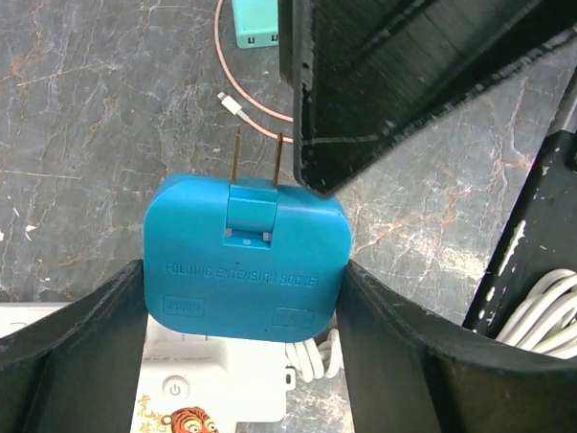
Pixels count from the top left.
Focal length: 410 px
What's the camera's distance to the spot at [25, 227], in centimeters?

30.4

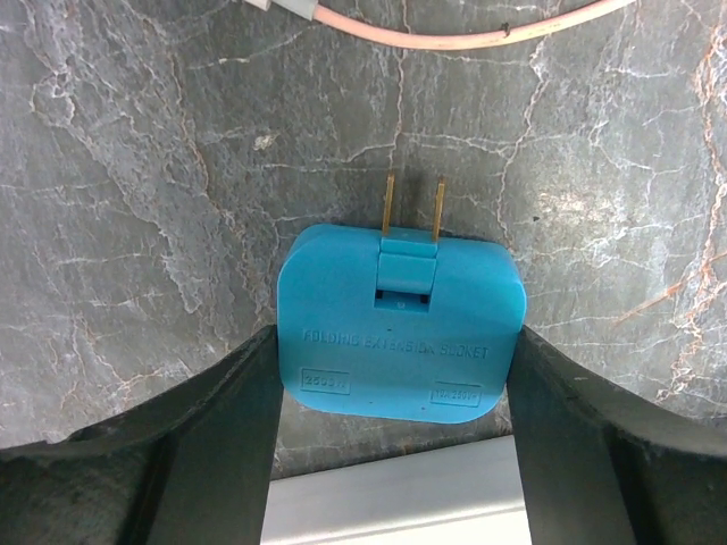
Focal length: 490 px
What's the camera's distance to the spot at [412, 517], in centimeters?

15.2

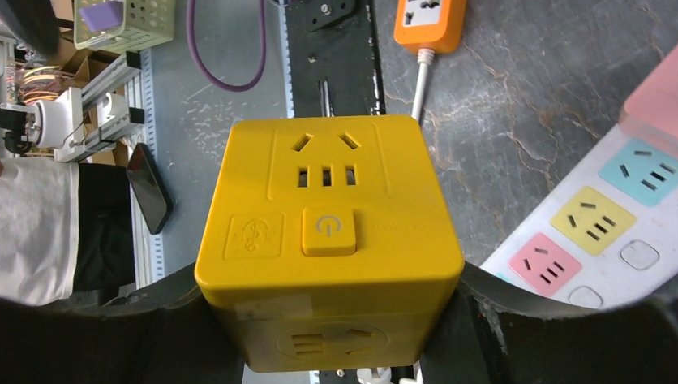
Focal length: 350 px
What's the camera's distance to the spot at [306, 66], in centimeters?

40.6

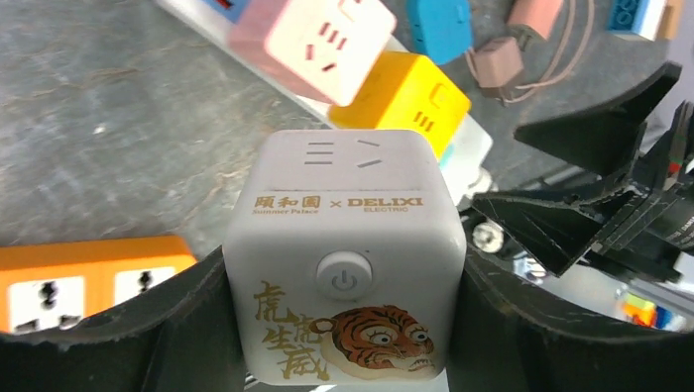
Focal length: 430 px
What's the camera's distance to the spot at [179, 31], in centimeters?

25.9

